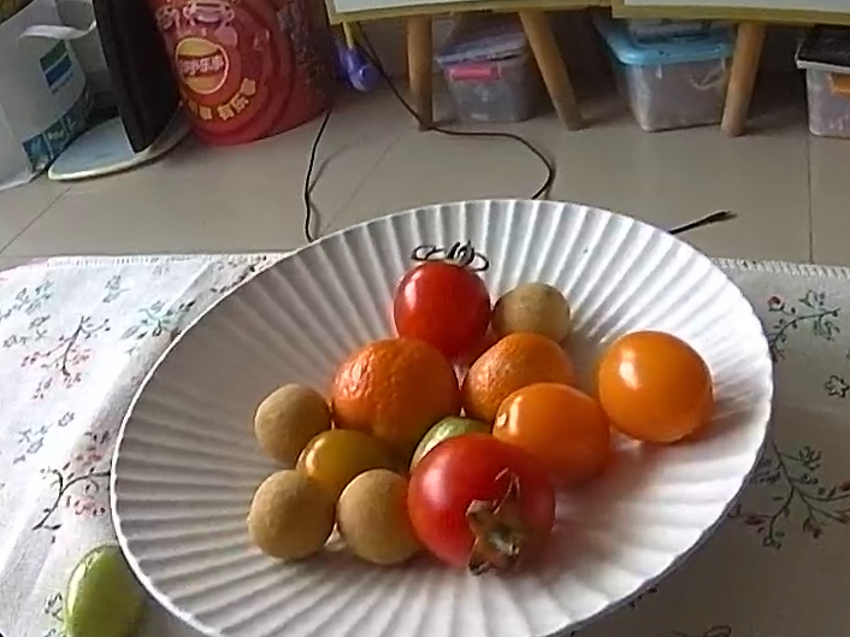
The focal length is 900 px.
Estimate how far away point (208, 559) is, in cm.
25.1
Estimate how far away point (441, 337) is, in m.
0.300
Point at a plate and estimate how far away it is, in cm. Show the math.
Location: (189, 461)
Opposite edges: (118, 535), (763, 338)
Size in pixels = √((763 − 118)² + (535 − 338)²) = 674 px
Actual size ≈ 20.3 cm
Depth = focal length × actual size ÷ size in pixels = 900 × 20.3 ÷ 674 = 27.1 cm
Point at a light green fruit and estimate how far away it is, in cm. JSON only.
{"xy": [101, 591], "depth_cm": 26.8}
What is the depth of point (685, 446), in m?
0.250
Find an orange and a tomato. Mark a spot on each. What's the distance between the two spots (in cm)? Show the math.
Orange: at (396, 385), depth ≈ 27.7 cm
Tomato: at (476, 494), depth ≈ 22.4 cm
Gap across the image ≈ 3.8 cm
Depth gap = 27.7 − 22.4 = 5.3 cm
Straight-line distance = √(gap across the image² + depth gap²) = √(3.8² + 5.3²) = 6.5 cm
